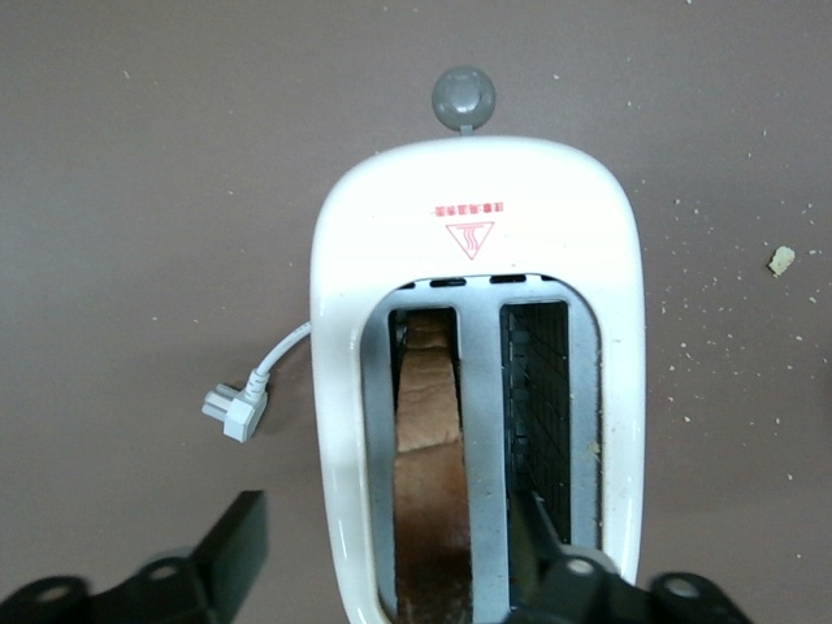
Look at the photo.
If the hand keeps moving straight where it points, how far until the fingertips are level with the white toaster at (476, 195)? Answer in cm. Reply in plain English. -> The fingertips would draw level with the white toaster at (476, 195) after a forward move of 2.2 centimetres.
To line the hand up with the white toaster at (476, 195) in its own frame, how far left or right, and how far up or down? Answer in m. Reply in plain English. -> The alignment correction needed for the white toaster at (476, 195) in the tool frame is 0.030 metres right and 0.104 metres up.
